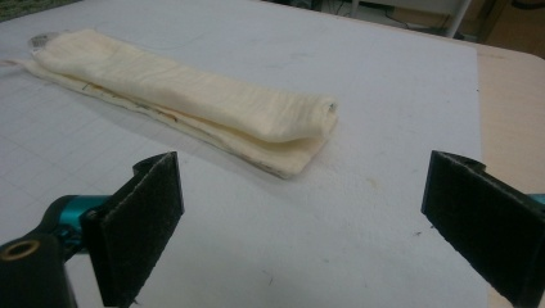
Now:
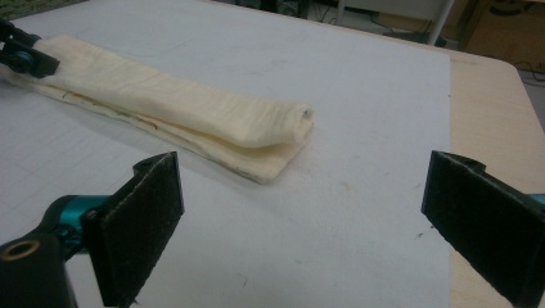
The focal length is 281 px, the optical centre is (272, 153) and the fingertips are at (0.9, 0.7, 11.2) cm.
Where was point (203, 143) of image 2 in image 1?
[224, 136]
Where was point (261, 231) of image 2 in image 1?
[286, 228]
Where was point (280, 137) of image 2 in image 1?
[307, 132]
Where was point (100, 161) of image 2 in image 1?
[121, 153]
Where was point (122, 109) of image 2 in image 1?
[142, 101]
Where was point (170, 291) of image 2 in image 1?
[193, 288]
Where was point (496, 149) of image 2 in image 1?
[530, 147]
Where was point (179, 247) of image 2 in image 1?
[201, 243]
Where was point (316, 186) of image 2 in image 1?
[342, 182]
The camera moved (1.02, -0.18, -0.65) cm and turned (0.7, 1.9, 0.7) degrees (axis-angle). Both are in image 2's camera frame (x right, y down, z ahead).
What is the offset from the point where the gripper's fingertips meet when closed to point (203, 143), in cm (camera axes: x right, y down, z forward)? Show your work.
In image 1: (224, 136)
Lens distortion: small
Corrected for the turn = (224, 136) rotated by (-0.7, -1.9, -0.7) degrees = (214, 140)
Shift in x = 214 - 203 = 11 px
Pixels from centre = 214 - 272 = -58 px
Depth = (focal length * move right - pixels from centre * move ahead) / shift = (281 * 1.02 - (-58) * (-0.65)) / 11 = (286.62 - 37.7) / 11 = 248.92 / 11 = 22.6 cm
Right of the camera = (x - centre x) * depth / focal length = (203 - 272) * 22.6 / 281 = -5.5 cm
Down from the camera = (y - centre y) * depth / focal length = (143 - 153) * 22.6 / 281 = -0.8 cm
Offset = (right, down, depth) - fingertips = (-5.5, -0.8, 22.6) - (0.9, 0.7, 11.2) = (-6.4, -1.5, 11.4) cm
Between the fingers? no
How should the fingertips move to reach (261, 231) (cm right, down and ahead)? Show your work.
In image 1: (286, 228)
Lens distortion: small
Corrected for the turn = (286, 228) rotated by (-0.7, -1.9, -0.7) degrees = (278, 231)
Shift in x = 278 - 261 = 17 px
Pixels from centre = 278 - 272 = 6 px
Depth = (focal length * move right - pixels from centre * move ahead) / shift = (281 * 1.02 - 6 * (-0.65)) / 17 = (286.62 - (-3.9)) / 17 = 290.52 / 17 = 17.1 cm
Right of the camera = (x - centre x) * depth / focal length = (261 - 272) * 17.1 / 281 = -0.7 cm
Down from the camera = (y - centre y) * depth / focal length = (231 - 153) * 17.1 / 281 = 4.7 cm
Offset = (right, down, depth) - fingertips = (-0.7, 4.7, 17.1) - (0.9, 0.7, 11.2) = (-1.6, 4.0, 5.9) cm
Between the fingers? no
